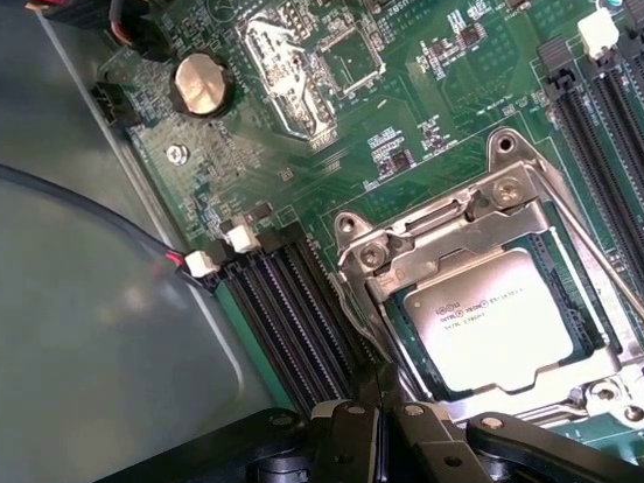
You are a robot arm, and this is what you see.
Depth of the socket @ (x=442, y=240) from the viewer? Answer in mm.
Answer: Approximately 144mm.
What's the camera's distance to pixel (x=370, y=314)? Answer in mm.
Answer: About 161mm.
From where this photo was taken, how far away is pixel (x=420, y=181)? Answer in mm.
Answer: Estimated at 149mm.
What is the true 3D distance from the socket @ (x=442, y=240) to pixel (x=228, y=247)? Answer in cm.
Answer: Around 7.2cm, point to point.
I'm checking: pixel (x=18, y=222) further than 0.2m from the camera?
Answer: no
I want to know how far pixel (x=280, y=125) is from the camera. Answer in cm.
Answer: Its depth is about 16.1cm.
